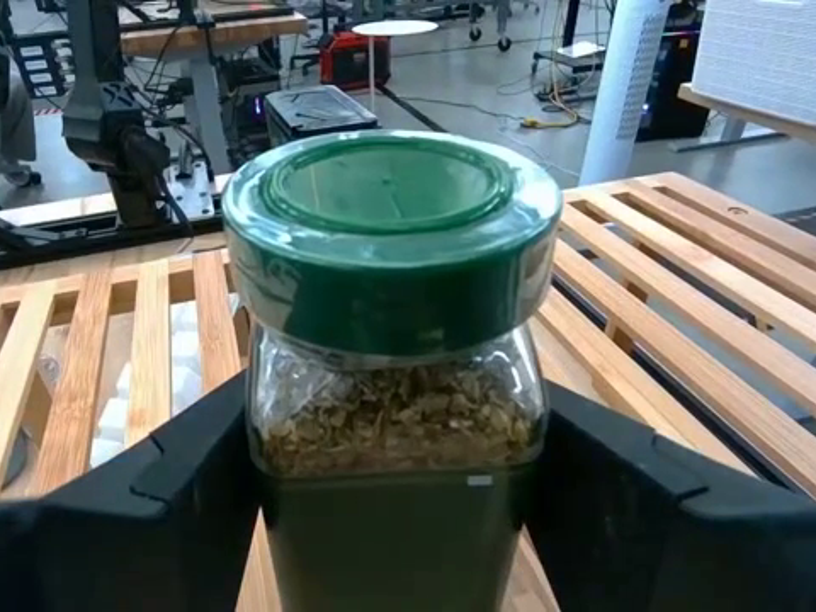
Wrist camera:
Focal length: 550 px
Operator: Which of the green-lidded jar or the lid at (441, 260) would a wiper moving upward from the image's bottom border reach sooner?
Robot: The green-lidded jar.
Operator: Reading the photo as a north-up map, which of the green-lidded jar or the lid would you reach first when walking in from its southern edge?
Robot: The green-lidded jar.
